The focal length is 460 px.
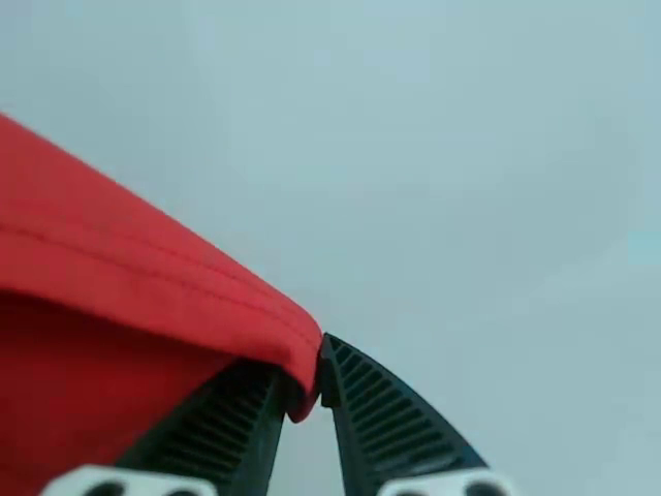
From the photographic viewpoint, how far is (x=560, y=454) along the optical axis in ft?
0.918

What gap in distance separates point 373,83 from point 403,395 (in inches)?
7.48

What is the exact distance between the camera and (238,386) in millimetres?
101

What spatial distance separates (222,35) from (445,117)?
124 millimetres

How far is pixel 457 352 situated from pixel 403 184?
0.102m

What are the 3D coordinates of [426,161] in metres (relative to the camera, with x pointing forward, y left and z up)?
(0.253, -0.046, 0.047)

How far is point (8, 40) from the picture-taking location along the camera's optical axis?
0.242 m

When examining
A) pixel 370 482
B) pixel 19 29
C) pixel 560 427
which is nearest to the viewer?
pixel 370 482

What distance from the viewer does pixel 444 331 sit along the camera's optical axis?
26.7cm

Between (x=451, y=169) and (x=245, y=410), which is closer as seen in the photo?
(x=245, y=410)

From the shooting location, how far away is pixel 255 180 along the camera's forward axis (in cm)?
25.3

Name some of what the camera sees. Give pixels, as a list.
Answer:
- red shirt (114, 311)

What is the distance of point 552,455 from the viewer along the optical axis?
0.280m

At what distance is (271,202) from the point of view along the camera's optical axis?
255 millimetres

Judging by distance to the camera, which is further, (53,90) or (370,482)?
(53,90)

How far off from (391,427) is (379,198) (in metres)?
0.178

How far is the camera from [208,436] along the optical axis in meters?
0.086

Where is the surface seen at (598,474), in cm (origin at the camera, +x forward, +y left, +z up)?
(28.1, -15.6, -13.7)
